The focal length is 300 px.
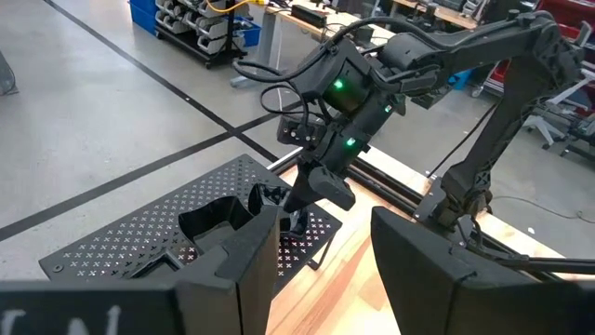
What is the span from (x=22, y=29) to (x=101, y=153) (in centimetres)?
202.0

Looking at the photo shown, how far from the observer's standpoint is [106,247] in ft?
1.173

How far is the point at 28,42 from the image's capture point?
2.588 meters

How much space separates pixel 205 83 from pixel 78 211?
5.259 ft

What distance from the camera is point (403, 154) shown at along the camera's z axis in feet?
8.239

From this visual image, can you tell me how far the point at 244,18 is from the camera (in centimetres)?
318.5

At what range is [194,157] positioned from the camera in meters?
1.953

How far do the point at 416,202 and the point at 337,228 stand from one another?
35.7cm

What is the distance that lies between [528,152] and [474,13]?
5.861 feet

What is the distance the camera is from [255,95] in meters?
2.738

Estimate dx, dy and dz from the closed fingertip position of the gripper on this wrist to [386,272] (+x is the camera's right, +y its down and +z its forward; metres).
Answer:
(0.016, 0.012, -0.018)

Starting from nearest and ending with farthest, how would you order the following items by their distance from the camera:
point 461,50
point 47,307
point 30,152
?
1. point 47,307
2. point 461,50
3. point 30,152

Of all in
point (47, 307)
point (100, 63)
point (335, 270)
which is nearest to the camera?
point (47, 307)

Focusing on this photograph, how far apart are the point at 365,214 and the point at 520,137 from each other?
3385mm

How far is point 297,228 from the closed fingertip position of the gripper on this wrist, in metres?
0.332

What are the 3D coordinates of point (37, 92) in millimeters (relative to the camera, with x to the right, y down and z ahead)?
(-1855, -548, 2104)

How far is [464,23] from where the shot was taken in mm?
3392

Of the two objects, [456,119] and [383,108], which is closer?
[383,108]

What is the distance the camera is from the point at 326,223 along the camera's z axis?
463mm

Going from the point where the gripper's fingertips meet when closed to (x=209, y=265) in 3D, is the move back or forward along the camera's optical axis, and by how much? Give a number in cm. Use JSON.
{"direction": "back", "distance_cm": 4.6}

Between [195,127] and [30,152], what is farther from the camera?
[195,127]

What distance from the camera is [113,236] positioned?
1.209 ft

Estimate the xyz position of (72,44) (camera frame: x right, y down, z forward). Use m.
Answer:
(-2.085, -1.152, 2.722)

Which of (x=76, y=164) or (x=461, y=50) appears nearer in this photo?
(x=461, y=50)

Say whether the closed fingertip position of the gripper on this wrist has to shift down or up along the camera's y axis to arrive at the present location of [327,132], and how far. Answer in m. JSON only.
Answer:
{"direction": "up", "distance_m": 0.065}

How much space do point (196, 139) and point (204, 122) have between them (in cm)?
22.4

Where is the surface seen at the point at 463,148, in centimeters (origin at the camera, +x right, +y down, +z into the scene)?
(152.1, -20.2, 278.2)
